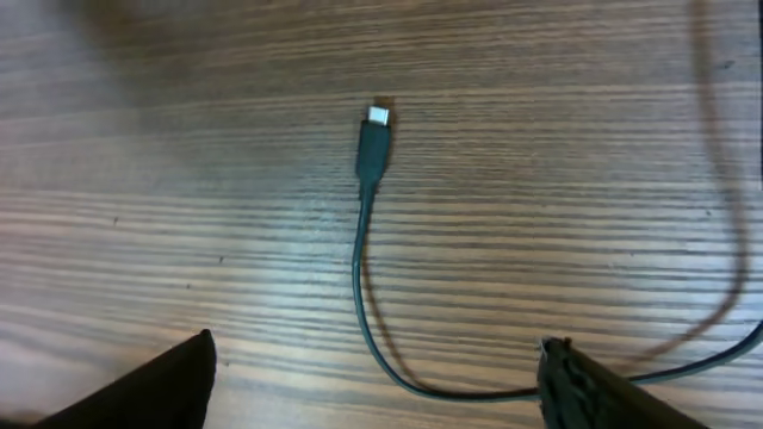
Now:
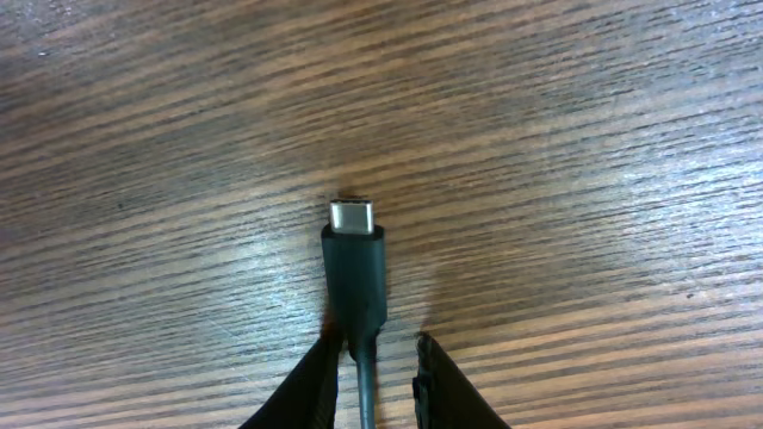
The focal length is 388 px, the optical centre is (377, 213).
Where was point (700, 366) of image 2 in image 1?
[550, 257]
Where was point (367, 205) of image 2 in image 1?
[387, 110]
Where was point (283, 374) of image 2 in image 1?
[318, 209]
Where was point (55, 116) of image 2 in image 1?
[254, 39]
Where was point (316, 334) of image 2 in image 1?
[344, 186]
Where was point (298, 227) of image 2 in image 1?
[349, 119]
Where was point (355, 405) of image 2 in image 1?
[352, 243]
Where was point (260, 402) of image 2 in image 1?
[298, 227]
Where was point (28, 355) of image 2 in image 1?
[185, 167]
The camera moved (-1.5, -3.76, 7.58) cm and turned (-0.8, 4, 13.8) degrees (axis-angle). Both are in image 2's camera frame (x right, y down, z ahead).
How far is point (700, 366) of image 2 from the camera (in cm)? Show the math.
In image 1: (550, 257)
Lens distortion: small
With the camera's turn undone = (550, 257) rotated by (0.8, -4, -13.8) degrees = (523, 212)
Shift in x = 523 - 700 = -177 px
Pixels from centre = 523 - 377 = 146 px
Depth = (focal length * move right - pixels from centre * move ahead) / shift = (388 * (-1.5) - 146 * 7.58) / (-177) = (-582 - 1106.68) / (-177) = -1688.68 / (-177) = 9.5 cm
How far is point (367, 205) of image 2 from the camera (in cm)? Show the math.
In image 1: (387, 110)
Lens distortion: small
With the camera's turn undone = (387, 110) rotated by (0.8, -4, -13.8) degrees = (334, 108)
Shift in y = 108 - 205 = -97 px
Pixels from centre = 108 - 213 = -105 px
Depth = (focal length * move down - pixels from centre * move ahead) / shift = (388 * (-3.76) - (-105) * 7.58) / (-97) = (-1458.88 - (-795.9)) / (-97) = -662.98 / (-97) = 6.8 cm
